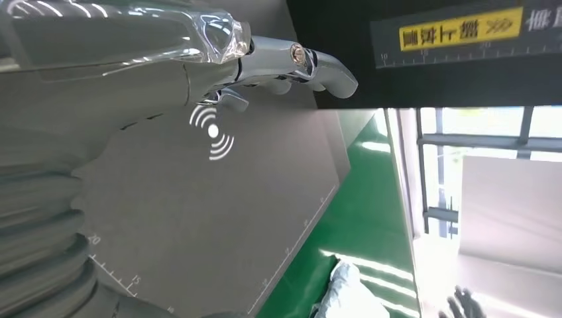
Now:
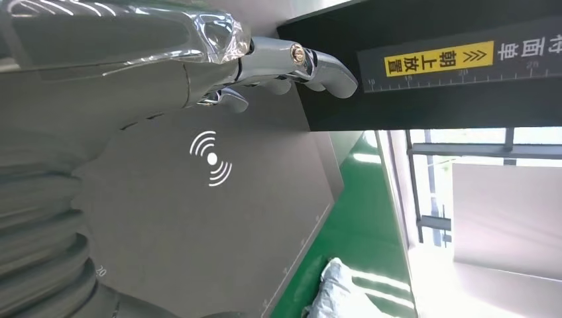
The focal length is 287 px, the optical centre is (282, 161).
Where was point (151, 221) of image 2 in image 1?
[147, 191]
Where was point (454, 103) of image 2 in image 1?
[473, 80]
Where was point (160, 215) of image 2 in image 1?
[157, 185]
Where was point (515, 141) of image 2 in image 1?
[530, 134]
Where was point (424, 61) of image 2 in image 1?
[442, 33]
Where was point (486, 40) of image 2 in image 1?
[514, 7]
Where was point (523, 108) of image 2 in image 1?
[550, 86]
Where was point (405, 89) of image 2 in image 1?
[420, 64]
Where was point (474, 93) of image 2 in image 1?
[495, 69]
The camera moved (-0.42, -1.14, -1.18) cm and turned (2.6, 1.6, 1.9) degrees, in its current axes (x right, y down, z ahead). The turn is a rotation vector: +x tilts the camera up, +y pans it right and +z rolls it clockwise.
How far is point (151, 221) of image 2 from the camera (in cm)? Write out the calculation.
In image 1: (147, 191)
Lens distortion: small
Without the rotation = (147, 191) rotated by (-2.6, -1.6, -1.9) degrees = (138, 209)
Parallax in x = 138 − 151 = -13 px
Pixels from centre = 138 − 282 = -144 px
Depth = (focal length × move right − pixels from centre × move ahead) ÷ parallax = (287 × (-0.42) − (-144) × (-1.18)) ÷ (-13) = (-120.54 − 169.92) ÷ (-13) = -290.46 ÷ (-13) = 22.3 cm
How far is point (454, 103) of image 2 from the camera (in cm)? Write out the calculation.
In image 1: (473, 80)
Lens distortion: small
Without the rotation = (473, 80) rotated by (-2.6, -1.6, -1.9) degrees = (457, 89)
Parallax in y = 89 − 103 = -14 px
Pixels from centre = 89 − 161 = -72 px
Depth = (focal length × move down − pixels from centre × move ahead) ÷ parallax = (287 × (-1.14) − (-72) × (-1.18)) ÷ (-14) = (-327.18 − 84.96) ÷ (-14) = -412.14 ÷ (-14) = 29.4 cm
